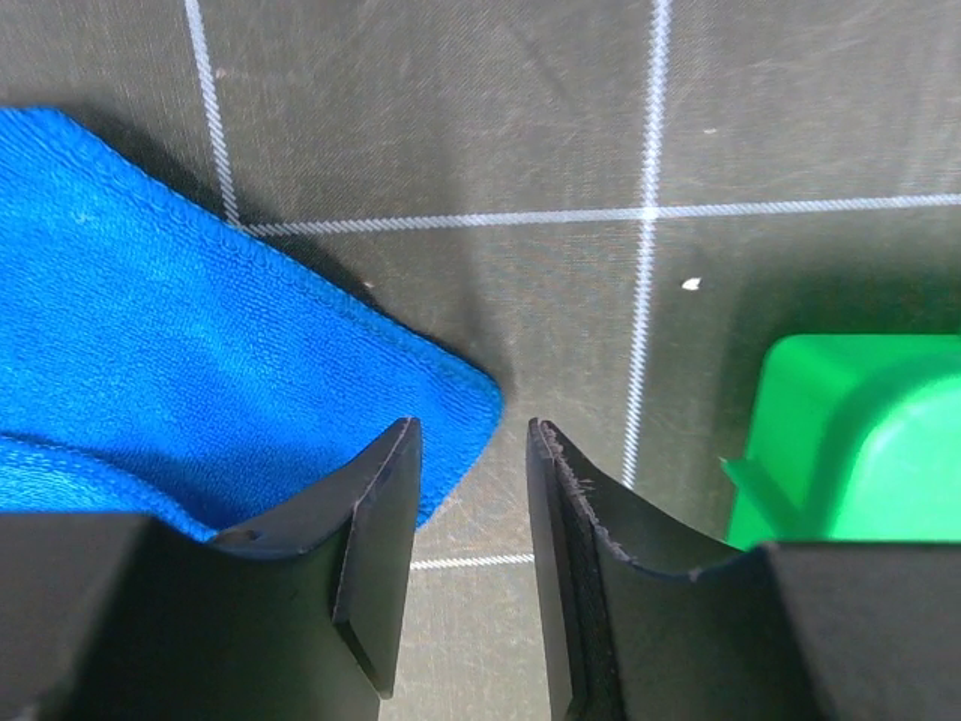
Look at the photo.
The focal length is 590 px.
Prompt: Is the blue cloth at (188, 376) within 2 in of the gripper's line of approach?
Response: No

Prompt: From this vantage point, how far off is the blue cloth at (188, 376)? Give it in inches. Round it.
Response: 6 in

